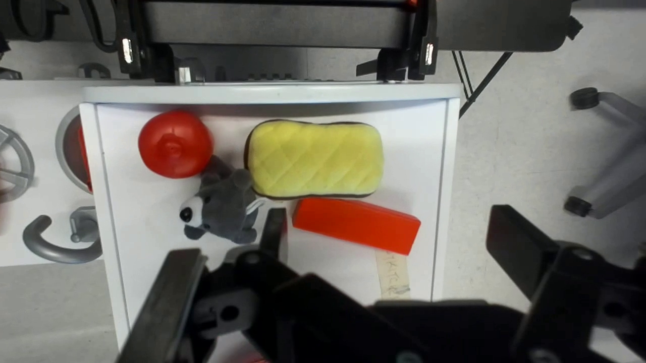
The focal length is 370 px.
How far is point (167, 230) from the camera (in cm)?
26.3
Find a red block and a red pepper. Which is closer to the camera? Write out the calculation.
Red block: pixel (356, 224), depth: about 26.9 cm
Red pepper: pixel (176, 143), depth: about 20.6 cm
Compare the depths: 20.6 < 26.9
Answer: red pepper
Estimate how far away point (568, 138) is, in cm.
125.1
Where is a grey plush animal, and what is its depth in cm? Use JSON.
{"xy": [222, 209], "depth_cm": 21.5}
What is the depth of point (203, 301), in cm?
10.4
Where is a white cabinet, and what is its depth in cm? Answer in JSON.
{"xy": [131, 235], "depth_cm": 26.0}
